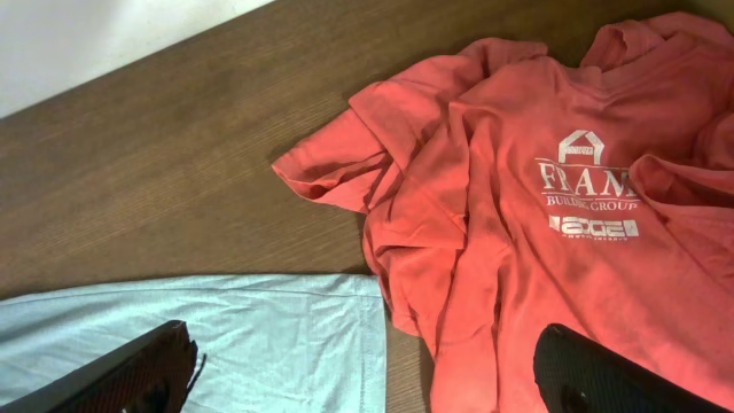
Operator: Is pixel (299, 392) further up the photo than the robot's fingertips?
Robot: No.
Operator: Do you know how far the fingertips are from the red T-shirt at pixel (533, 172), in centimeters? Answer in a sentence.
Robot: Measured from the fingertips, the red T-shirt at pixel (533, 172) is 26.0 centimeters away.
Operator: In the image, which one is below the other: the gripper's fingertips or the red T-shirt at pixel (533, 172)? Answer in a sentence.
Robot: In the image, the gripper's fingertips are below the red T-shirt at pixel (533, 172).
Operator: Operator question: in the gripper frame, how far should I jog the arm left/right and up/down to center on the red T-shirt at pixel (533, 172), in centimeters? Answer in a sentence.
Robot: The alignment correction needed for the red T-shirt at pixel (533, 172) in the tool frame is 13.8 centimeters to the right and 3.1 centimeters down.
